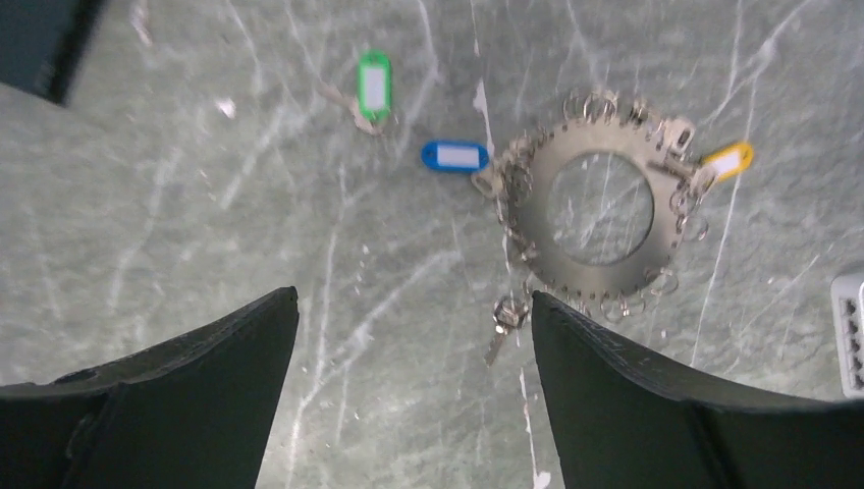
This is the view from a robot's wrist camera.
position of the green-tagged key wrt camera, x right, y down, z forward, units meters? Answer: -0.040, -0.123, 0.307
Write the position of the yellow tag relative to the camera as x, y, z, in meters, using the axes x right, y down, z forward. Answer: 0.230, -0.067, 0.335
